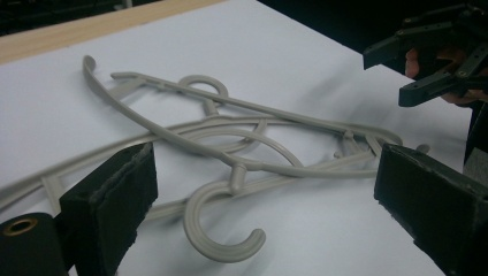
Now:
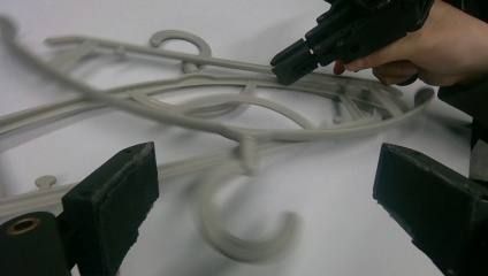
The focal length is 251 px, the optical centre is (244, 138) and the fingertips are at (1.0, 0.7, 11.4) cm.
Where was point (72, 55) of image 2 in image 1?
[126, 86]
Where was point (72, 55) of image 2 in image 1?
[126, 86]
